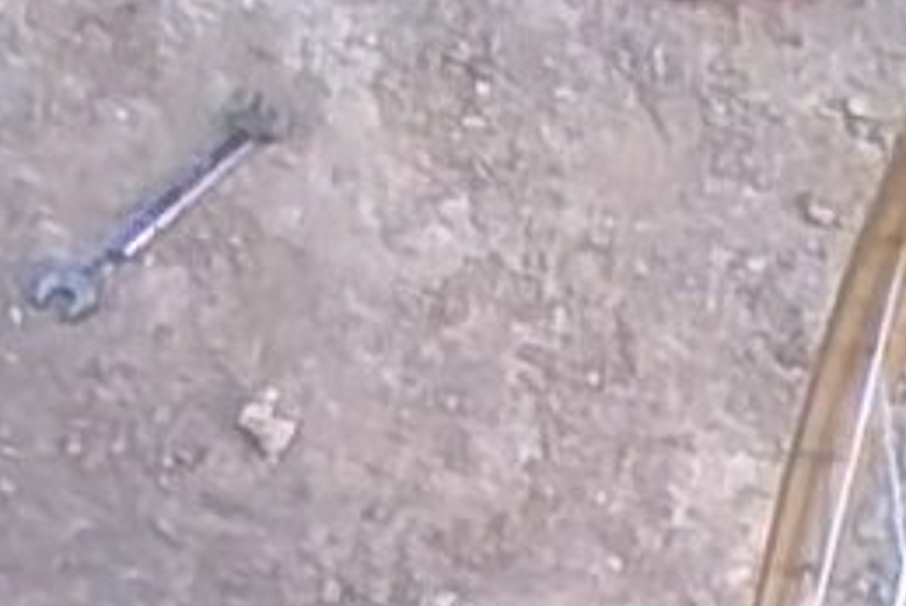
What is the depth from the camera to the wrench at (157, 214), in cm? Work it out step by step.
Edge pixels: (42, 310), (278, 107)
Real span across the line of sight ≈ 14.5 cm
Apparent span = √((278 - 42)² + (310 - 107)²) = 311 px
Focal length ≈ 2030 px
Depth = focal length × real span / apparent span = 2030 × 14.5 / 311 = 94.6 cm
